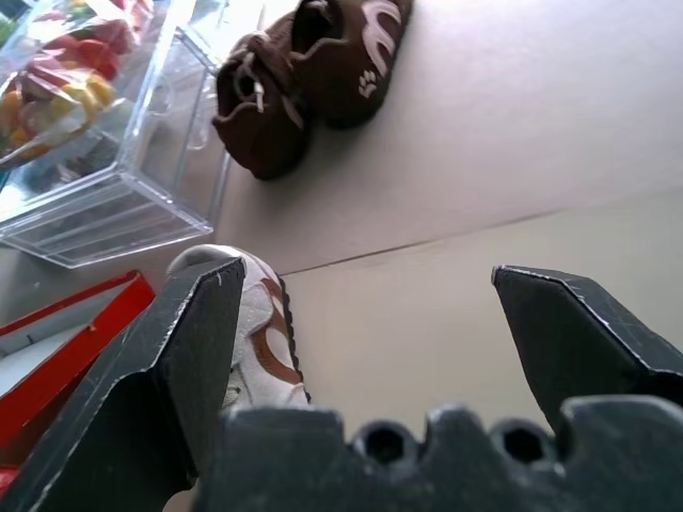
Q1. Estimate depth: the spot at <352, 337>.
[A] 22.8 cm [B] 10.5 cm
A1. [A] 22.8 cm

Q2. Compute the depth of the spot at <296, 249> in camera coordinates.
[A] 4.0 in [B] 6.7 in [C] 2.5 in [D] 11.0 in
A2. [D] 11.0 in

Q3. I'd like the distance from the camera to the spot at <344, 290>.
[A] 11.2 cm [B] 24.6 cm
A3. [B] 24.6 cm

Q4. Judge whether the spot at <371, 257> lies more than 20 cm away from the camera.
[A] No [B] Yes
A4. [B] Yes

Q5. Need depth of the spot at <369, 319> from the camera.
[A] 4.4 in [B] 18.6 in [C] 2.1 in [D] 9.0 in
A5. [D] 9.0 in

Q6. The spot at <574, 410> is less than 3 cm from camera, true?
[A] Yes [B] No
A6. [B] No

